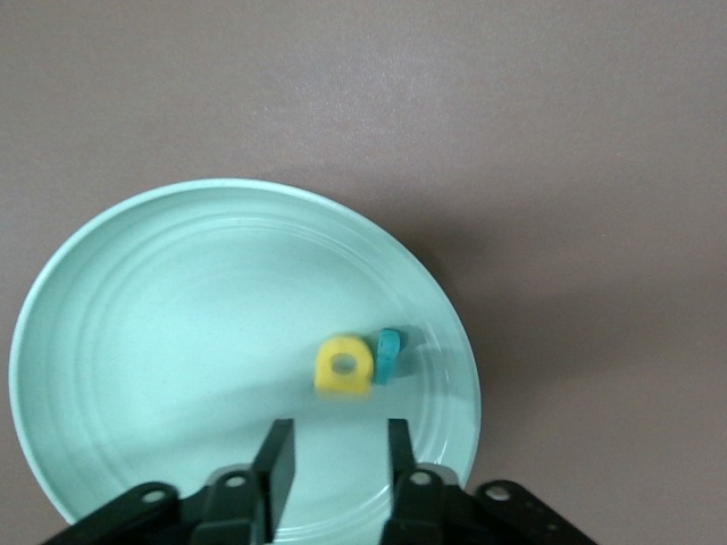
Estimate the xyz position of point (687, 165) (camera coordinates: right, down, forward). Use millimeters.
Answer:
(133, -46, 180)

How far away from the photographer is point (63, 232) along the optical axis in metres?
0.193

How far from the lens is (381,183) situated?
0.606 ft

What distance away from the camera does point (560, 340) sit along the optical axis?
19.9cm

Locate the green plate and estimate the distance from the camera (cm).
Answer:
[172, 308], 19.2 cm

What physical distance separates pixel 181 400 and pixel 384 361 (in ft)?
0.317

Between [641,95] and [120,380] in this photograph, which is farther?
[120,380]

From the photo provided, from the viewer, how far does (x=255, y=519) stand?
0.097m

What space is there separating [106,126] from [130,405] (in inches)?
4.88

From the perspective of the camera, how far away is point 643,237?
187mm

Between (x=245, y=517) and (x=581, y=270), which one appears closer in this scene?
(x=245, y=517)

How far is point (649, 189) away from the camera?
18.3 centimetres

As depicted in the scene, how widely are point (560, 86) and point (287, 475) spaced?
17.9 centimetres

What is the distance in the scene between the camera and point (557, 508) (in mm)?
219

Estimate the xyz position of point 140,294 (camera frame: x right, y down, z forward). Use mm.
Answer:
(-98, 7, 189)

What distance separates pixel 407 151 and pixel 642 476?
7.61 inches

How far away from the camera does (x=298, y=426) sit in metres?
0.204
